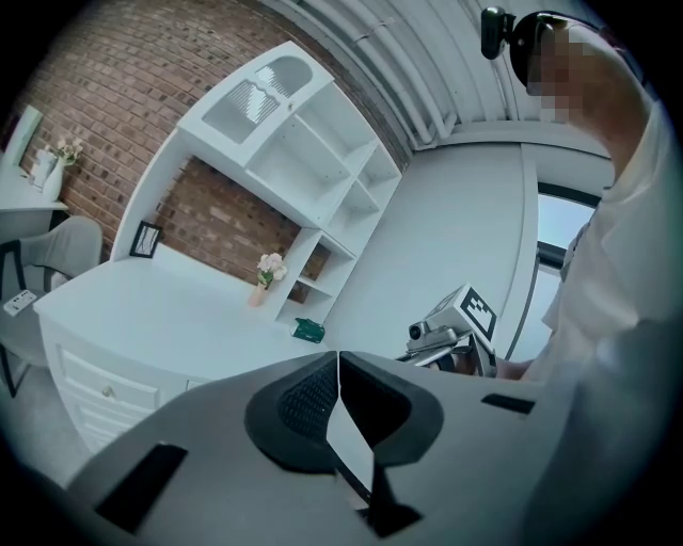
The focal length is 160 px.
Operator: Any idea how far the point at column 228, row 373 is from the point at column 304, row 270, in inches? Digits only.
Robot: 32.3
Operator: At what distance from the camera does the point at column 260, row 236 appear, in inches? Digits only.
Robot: 33.6
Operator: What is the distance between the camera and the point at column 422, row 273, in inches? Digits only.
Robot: 37.9
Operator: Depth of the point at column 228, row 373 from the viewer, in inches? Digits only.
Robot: 12.2
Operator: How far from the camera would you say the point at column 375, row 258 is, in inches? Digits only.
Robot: 49.0
